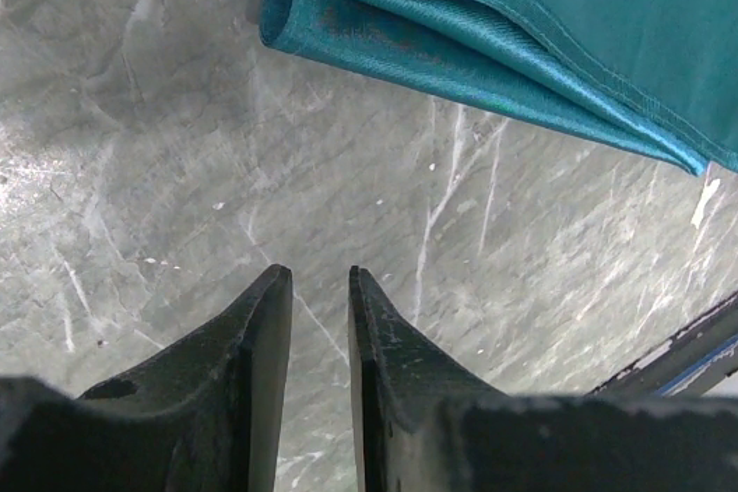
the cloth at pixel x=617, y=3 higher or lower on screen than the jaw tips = higher
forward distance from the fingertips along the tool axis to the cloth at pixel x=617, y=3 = 10.8cm
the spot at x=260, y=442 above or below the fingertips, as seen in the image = below
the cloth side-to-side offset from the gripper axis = right: 10.1cm
